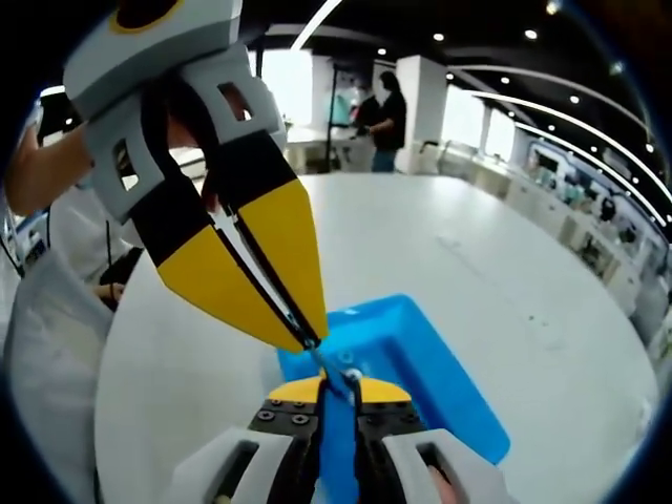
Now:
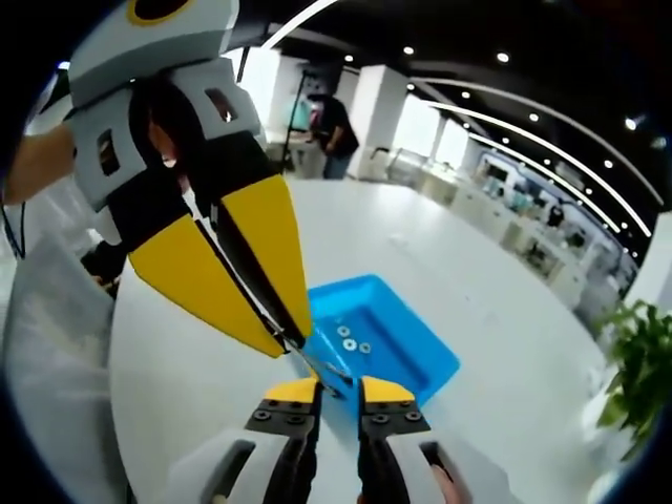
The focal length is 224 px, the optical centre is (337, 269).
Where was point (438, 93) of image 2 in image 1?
[478, 81]
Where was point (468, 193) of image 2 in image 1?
[522, 186]
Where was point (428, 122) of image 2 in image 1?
[473, 112]
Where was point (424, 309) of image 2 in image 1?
[475, 336]
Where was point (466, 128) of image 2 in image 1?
[512, 117]
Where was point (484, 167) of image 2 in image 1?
[535, 158]
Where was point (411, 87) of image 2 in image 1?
[450, 77]
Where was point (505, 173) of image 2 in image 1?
[555, 164]
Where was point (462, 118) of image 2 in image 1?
[506, 106]
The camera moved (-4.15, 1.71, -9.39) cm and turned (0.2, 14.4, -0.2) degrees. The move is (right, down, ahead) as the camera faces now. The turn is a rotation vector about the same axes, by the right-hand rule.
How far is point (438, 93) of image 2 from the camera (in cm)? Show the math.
In image 1: (478, 81)
Lens distortion: too large to triangulate
Estimated depth ≈ 296.8 cm
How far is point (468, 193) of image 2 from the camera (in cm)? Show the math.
In image 1: (522, 186)
Lens distortion: too large to triangulate
Estimated depth ≈ 197.5 cm
